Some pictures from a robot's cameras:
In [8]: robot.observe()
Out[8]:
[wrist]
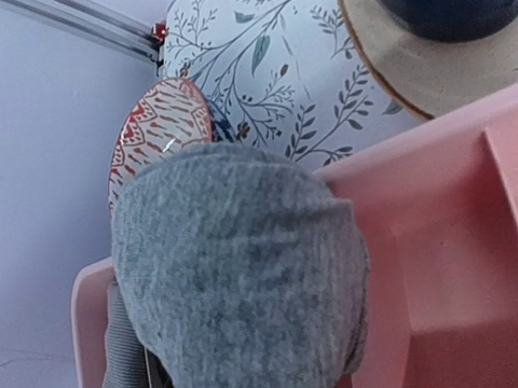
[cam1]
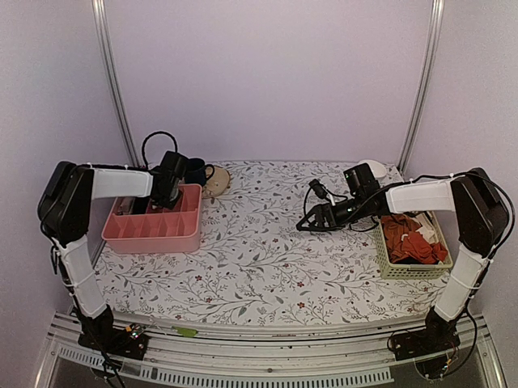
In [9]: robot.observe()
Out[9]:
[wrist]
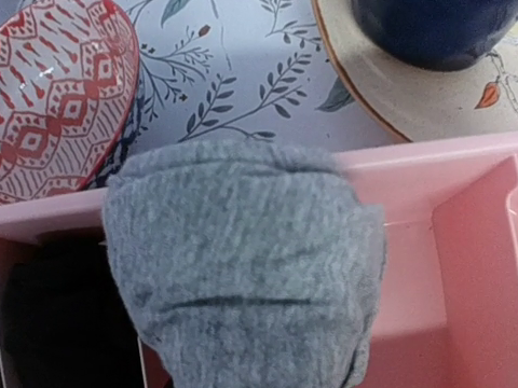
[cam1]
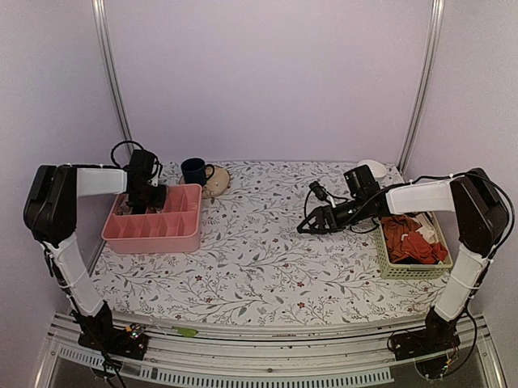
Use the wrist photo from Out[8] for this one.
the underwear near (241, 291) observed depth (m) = 0.066
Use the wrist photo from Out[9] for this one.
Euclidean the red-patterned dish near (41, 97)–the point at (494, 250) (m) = 0.231
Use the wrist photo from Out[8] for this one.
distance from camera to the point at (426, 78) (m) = 0.154
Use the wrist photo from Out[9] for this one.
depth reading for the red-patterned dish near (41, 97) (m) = 0.181
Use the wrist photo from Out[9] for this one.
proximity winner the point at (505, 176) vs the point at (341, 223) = point at (341, 223)
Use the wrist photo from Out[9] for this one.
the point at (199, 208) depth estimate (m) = 0.070
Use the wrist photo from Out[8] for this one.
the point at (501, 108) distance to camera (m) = 0.075
